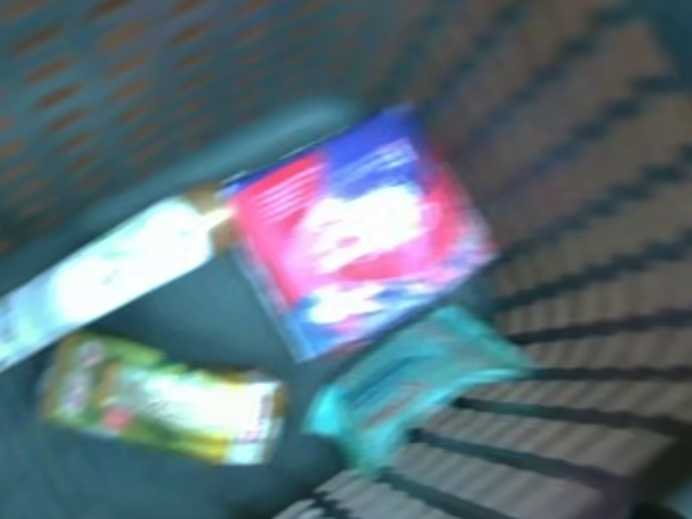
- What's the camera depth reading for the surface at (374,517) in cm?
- It's roughly 32.7 centimetres from the lens.
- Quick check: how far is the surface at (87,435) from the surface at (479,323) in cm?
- It comes to 26.2 centimetres.
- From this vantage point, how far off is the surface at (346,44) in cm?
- Around 40.5 centimetres.
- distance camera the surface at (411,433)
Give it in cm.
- Depth: 40.5 centimetres.
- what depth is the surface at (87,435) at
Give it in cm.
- It's roughly 40.2 centimetres from the lens.
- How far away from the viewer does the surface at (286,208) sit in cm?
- 41.2 centimetres.
